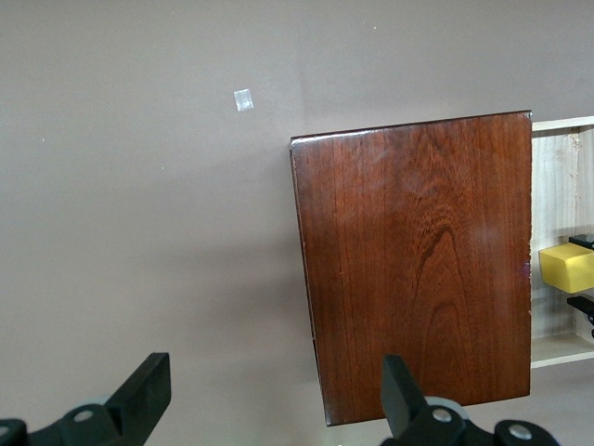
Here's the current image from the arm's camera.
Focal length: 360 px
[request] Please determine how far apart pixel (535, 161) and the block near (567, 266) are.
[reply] The vector from pixel (535, 161) to the block near (567, 266) has a length of 144 mm.
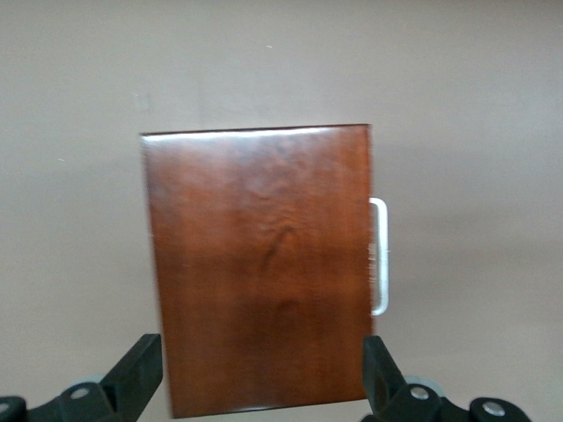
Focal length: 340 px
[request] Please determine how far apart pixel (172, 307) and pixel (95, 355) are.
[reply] The vector from pixel (172, 307) to pixel (95, 355) has a length of 330 mm.
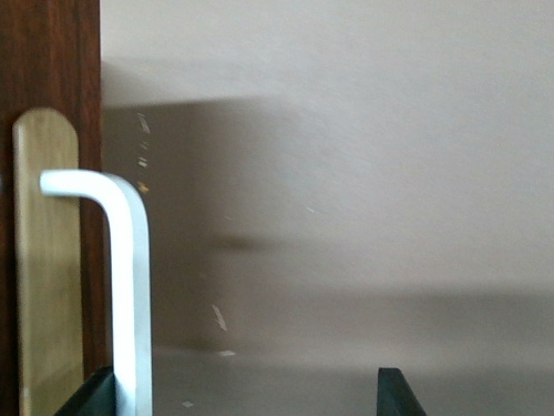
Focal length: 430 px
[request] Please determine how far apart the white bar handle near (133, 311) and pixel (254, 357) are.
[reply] The vector from the white bar handle near (133, 311) to pixel (254, 357) has a length of 166 mm.
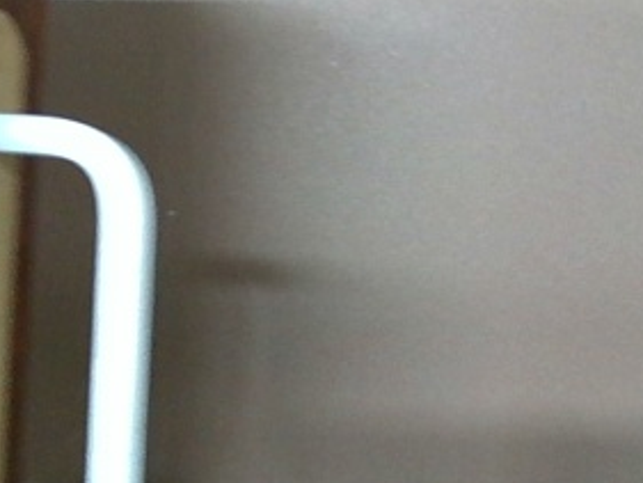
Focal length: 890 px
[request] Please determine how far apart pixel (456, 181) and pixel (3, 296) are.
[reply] The vector from pixel (456, 181) to pixel (3, 296) has a length of 172 mm.
